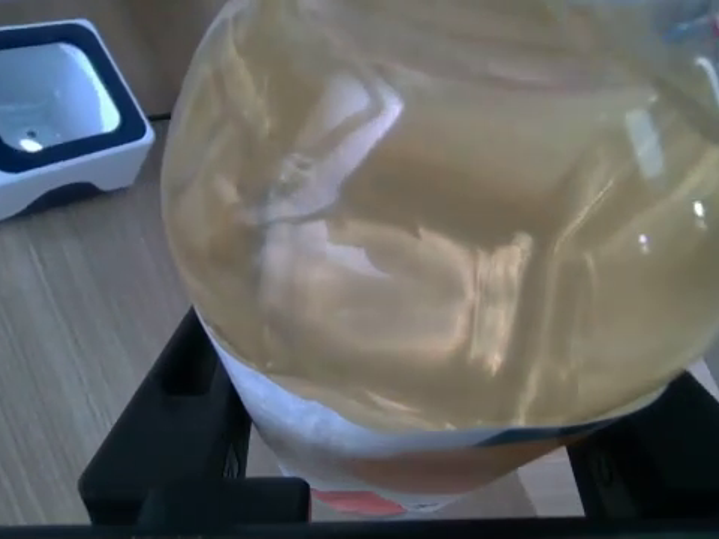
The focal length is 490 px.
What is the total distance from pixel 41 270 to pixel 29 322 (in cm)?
3.6

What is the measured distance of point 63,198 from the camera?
31.7 cm

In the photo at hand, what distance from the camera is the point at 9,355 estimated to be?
0.291 m

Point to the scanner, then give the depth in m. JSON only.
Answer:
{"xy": [12, 111], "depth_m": 0.287}

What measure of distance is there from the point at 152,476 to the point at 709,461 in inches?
2.99

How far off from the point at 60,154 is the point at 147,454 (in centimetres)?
27.9

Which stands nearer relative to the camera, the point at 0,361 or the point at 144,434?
the point at 144,434

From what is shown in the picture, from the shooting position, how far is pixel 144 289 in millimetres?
360

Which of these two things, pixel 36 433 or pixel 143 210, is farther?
pixel 143 210

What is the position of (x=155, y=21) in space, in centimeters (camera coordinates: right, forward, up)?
(-18.9, 44.6, 22.9)

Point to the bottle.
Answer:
[456,225]

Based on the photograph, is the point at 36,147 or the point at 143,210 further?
the point at 143,210

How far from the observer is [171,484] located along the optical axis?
6.4 centimetres

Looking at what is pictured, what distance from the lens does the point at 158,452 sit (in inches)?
2.72

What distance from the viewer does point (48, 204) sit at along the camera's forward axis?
0.314 metres

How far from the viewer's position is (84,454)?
11.75 inches

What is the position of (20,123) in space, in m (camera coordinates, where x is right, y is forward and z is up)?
(-0.203, 0.287, 0.087)

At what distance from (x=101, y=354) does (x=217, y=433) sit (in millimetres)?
296

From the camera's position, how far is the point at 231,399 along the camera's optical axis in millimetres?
81
